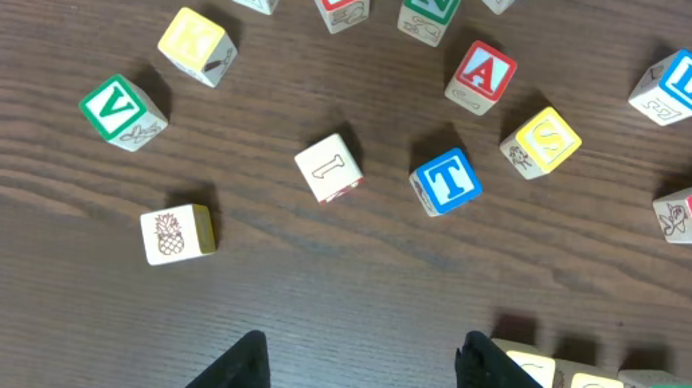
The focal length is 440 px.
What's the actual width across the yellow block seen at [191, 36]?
3.0cm
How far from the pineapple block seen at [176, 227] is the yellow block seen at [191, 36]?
11.3cm
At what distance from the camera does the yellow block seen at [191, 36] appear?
25.6cm
